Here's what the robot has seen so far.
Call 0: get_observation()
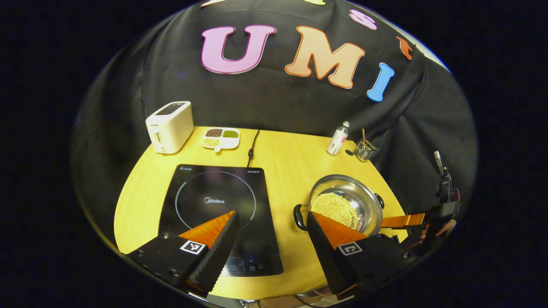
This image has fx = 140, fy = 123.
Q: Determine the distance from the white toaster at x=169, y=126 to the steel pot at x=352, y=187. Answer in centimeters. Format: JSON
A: {"answer_cm": 63.4}
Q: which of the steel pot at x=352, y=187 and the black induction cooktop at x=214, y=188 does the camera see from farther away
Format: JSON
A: {"answer": "steel pot"}
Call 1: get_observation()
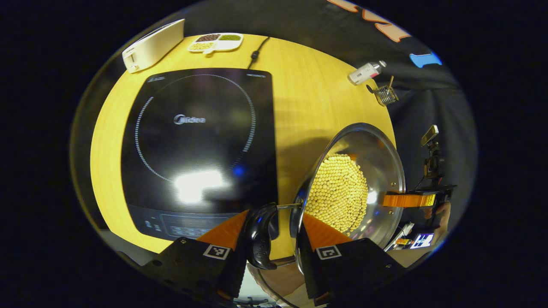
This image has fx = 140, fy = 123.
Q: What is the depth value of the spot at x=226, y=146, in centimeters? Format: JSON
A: {"answer_cm": 15.6}
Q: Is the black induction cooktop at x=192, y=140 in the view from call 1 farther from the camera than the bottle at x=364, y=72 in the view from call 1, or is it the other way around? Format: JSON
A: {"answer": "bottle"}
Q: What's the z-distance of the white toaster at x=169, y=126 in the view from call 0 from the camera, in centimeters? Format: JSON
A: {"answer_cm": 33.5}
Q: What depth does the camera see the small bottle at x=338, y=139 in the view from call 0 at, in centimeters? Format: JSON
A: {"answer_cm": 53.9}
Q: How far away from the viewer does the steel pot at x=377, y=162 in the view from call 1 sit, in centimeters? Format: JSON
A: {"answer_cm": 18.6}
